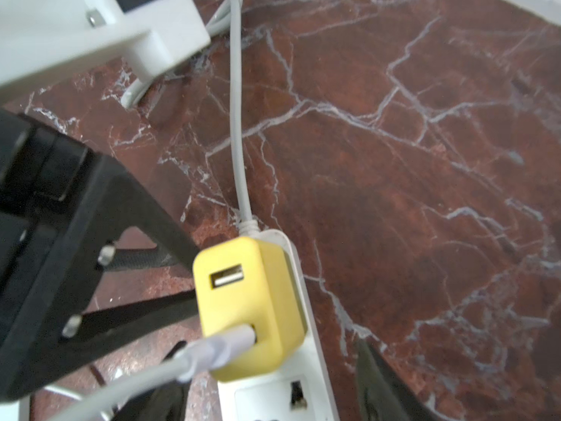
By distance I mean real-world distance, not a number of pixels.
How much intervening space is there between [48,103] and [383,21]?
0.30 metres

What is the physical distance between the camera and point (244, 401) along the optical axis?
117mm

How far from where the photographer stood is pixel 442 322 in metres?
0.14

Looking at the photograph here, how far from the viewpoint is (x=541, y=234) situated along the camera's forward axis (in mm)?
142

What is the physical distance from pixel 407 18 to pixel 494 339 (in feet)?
0.65

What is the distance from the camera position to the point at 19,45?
0.07 meters

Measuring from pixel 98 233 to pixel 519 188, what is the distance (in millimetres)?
202

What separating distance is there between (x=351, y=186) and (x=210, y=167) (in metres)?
0.10

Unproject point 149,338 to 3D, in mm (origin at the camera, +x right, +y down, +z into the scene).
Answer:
(-83, 75, 161)

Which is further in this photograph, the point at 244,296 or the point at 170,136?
the point at 170,136

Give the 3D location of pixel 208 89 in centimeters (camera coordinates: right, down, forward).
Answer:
(-5.8, -9.0, 20.1)

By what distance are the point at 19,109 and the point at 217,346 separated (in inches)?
12.16

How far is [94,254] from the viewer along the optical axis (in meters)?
0.07

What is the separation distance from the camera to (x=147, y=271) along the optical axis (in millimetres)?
172

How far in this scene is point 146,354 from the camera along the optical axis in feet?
0.52

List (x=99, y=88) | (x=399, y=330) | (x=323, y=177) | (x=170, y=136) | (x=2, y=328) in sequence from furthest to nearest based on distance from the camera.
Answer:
(x=99, y=88), (x=170, y=136), (x=323, y=177), (x=399, y=330), (x=2, y=328)

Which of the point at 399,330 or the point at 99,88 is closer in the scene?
the point at 399,330

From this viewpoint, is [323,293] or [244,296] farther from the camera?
[323,293]

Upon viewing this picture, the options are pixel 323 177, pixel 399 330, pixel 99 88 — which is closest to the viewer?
pixel 399 330

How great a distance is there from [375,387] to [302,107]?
0.16 metres

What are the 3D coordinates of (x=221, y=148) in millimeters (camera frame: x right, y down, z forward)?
(-44, -42, 186)

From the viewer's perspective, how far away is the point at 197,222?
17.5cm

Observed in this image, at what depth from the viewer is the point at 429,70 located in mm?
175
